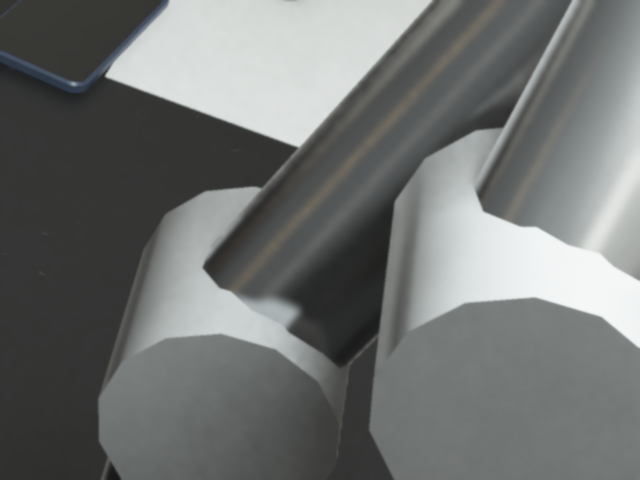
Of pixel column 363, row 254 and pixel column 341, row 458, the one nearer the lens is pixel column 363, row 254.
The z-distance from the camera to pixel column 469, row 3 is 63 cm.
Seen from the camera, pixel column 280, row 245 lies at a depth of 67 cm.
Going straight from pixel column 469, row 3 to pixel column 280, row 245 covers 11 cm.
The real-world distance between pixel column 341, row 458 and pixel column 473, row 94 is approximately 40 cm.
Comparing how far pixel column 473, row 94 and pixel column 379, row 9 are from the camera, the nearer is pixel column 473, row 94.
